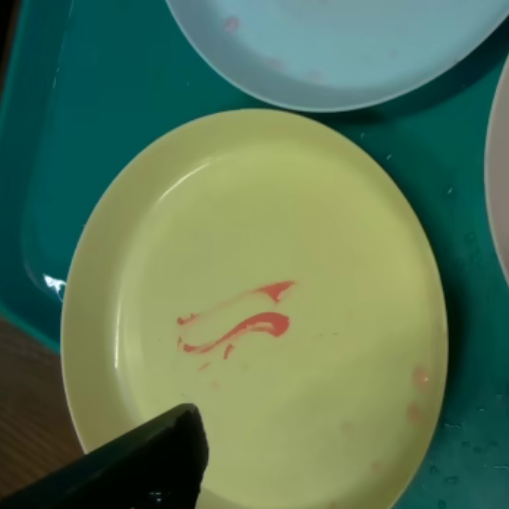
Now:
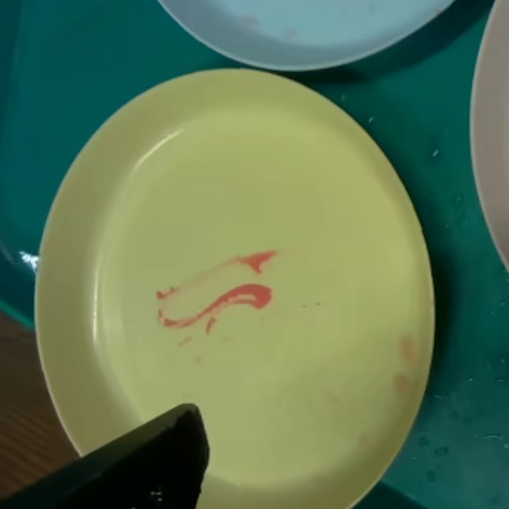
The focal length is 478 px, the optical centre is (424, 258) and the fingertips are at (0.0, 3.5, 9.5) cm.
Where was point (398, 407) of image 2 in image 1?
[410, 435]
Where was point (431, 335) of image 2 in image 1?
[445, 367]
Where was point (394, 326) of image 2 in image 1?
[407, 355]
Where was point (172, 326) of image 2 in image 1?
[191, 351]
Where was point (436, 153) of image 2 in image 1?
[450, 191]
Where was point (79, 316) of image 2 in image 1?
[103, 341]
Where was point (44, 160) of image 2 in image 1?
[73, 190]
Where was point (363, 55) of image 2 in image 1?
[384, 98]
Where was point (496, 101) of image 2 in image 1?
out of view
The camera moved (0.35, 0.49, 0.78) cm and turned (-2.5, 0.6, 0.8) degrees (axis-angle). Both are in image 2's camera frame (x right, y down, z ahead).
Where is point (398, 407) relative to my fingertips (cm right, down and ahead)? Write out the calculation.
Match in image 1: (410, 435)
Lens distortion: small
Corrected for the turn = (410, 435) rotated by (2.5, -0.6, -0.8) degrees = (408, 412)
Shift in x = 408 - 398 = 10 px
Pixels from centre = 408 - 424 = -16 px
Depth = (focal length * move right - pixels from centre * move ahead) / shift = (478 * 0.35 - (-16) * 0.78) / 10 = (167.3 - (-12.48)) / 10 = 179.78 / 10 = 18.0 cm
Right of the camera = (x - centre x) * depth / focal length = (398 - 424) * 18.0 / 478 = -1.0 cm
Down from the camera = (y - centre y) * depth / focal length = (407 - 258) * 18.0 / 478 = 5.6 cm
From the fingertips = (right, down, depth) - fingertips = (-1.0, 5.6, 18.0) - (0.0, 3.5, 9.5) = (-1.0, 2.1, 8.5) cm
Between the fingers? no
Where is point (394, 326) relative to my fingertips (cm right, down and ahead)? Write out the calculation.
Match in image 1: (407, 355)
Lens distortion: small
Corrected for the turn = (407, 355) rotated by (2.5, -0.6, -0.8) degrees = (403, 334)
Shift in x = 403 - 394 = 9 px, too small to triangulate
Depth ~ 18.3 cm
Right of the camera = (x - centre x) * depth / focal length = (394 - 424) * 18.3 / 478 = -1.1 cm
Down from the camera = (y - centre y) * depth / focal length = (326 - 258) * 18.3 / 478 = 2.6 cm
From the fingertips = (right, down, depth) - fingertips = (-1.1, 2.6, 18.3) - (0.0, 3.5, 9.5) = (-1.1, -0.9, 8.8) cm
Between the fingers? no
